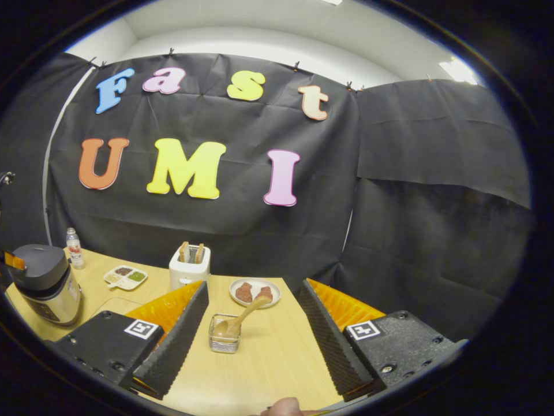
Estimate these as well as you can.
the depth at point (277,338), in mm? A rough figure will do. Return JSON.
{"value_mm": 409}
Is point (340,188) more than 2000 mm from where the picture was taken? Return JSON.
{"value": false}
Is point (358,242) set back farther from the camera than point (255,287)? Return JSON.
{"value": true}
Depth-wise, point (217,290) or point (227,240): which comes first? Return JSON.
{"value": "point (217,290)"}
Depth estimate for point (153,153), please. I need it in mm. A rough figure will do. Return JSON.
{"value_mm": 721}
Report the point-to-point distance between point (153,153) and point (217,290). I need it in mm. A rough figure will do. Return JSON.
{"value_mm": 773}
Can you measure point (340,188) to point (227,240), in mm? A rough figure will do. Return JSON.
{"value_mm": 721}
